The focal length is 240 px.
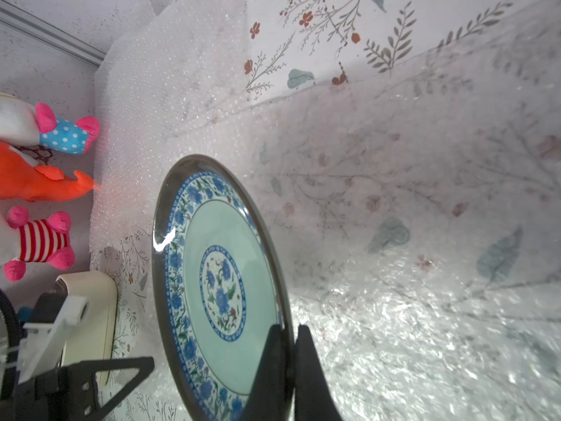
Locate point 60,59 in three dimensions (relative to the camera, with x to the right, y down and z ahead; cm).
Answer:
(-52.3, -33.5, 57.3)

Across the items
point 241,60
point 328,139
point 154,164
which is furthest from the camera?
point 154,164

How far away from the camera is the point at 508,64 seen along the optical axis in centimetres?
13.1

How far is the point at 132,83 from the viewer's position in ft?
1.543

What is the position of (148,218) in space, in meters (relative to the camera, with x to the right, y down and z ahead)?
(-0.218, 0.012, 0.399)

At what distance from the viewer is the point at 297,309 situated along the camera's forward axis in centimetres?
20.9

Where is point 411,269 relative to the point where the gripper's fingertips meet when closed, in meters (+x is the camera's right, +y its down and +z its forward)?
(0.084, -0.012, 0.060)

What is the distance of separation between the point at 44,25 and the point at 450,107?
808mm

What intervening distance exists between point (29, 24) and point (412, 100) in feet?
2.592

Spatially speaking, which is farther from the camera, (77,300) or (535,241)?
(77,300)

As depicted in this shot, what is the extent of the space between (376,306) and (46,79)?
80.1 cm

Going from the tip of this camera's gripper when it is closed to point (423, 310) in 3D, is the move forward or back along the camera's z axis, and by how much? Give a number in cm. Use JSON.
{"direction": "forward", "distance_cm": 5.4}

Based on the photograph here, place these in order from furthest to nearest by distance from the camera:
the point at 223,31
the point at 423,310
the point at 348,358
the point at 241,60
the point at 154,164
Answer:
1. the point at 154,164
2. the point at 223,31
3. the point at 241,60
4. the point at 348,358
5. the point at 423,310

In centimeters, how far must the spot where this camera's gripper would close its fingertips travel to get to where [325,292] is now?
10.4

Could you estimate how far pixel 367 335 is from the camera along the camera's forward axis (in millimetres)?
171

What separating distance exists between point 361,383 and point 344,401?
0.069 ft

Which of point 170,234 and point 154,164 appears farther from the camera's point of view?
point 154,164

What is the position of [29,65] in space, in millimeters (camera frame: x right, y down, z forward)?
(-556, -299, 537)

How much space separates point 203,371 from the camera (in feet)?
0.610

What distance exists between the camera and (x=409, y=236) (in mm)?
158

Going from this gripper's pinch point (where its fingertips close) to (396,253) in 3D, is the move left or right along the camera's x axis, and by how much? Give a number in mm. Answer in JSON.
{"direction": "right", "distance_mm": 77}

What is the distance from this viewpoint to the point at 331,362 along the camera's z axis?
0.610ft

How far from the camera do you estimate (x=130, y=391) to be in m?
0.278

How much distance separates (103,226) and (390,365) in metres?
0.565

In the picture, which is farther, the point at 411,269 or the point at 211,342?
the point at 211,342

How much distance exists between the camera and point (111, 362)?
27.5 cm

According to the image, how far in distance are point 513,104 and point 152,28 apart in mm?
538
